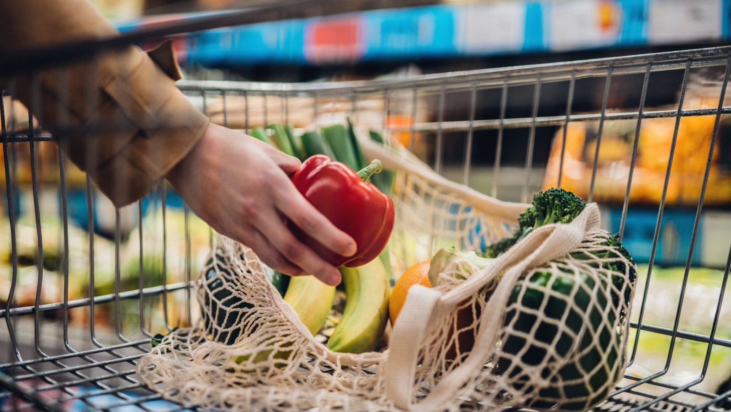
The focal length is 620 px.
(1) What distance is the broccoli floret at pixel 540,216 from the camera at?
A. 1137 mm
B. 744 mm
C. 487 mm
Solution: C
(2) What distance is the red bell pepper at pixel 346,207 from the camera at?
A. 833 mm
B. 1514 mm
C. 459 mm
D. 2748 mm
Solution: C
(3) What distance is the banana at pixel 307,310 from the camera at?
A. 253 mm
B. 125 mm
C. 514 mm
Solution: C
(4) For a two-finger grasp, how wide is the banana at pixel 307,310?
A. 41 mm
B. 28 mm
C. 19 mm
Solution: A
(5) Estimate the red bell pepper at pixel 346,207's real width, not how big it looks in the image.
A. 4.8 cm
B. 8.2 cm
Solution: B
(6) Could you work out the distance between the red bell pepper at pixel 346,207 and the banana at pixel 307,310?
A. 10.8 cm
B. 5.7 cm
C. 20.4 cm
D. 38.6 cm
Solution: A
